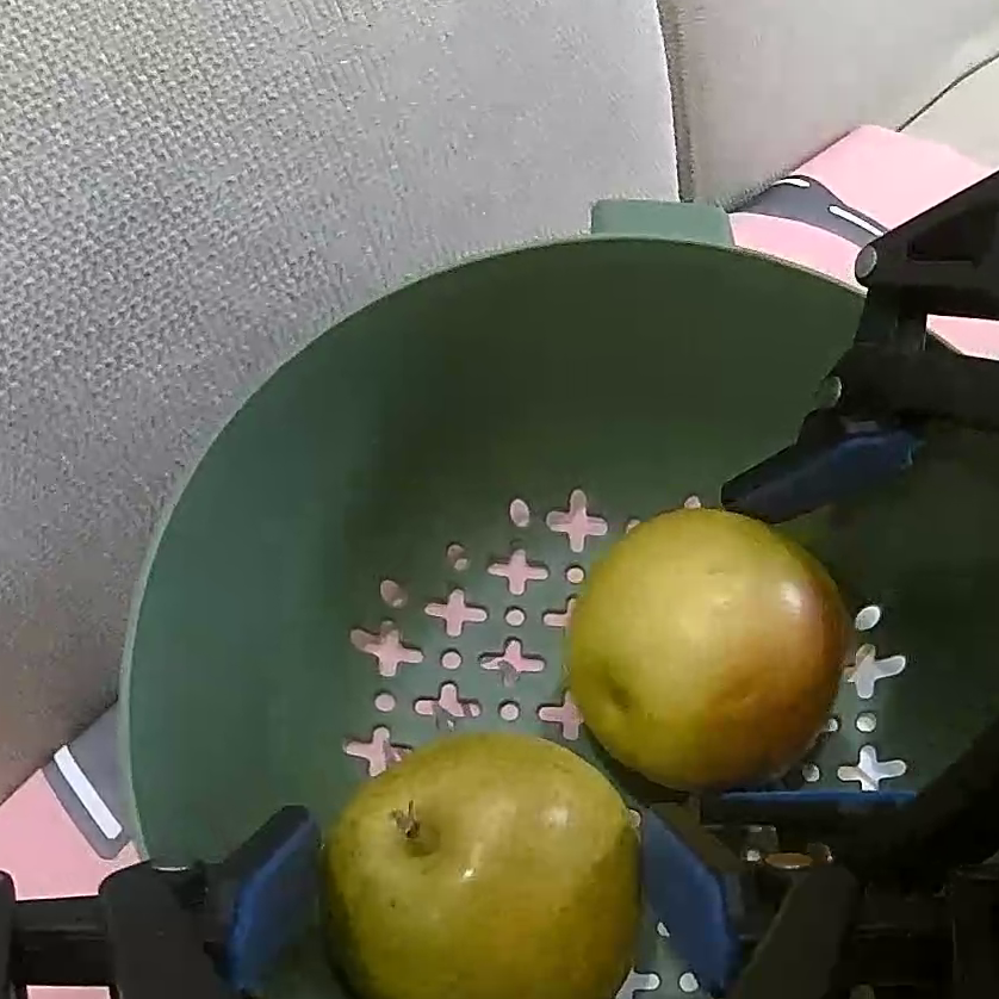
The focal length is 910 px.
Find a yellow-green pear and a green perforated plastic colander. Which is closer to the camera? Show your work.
Yellow-green pear: at (482, 889), depth ≈ 11.8 cm
Green perforated plastic colander: at (285, 557), depth ≈ 17.8 cm
Depths: 11.8 < 17.8
Answer: yellow-green pear
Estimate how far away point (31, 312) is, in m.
0.159
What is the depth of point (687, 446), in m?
0.196
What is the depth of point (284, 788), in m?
0.169
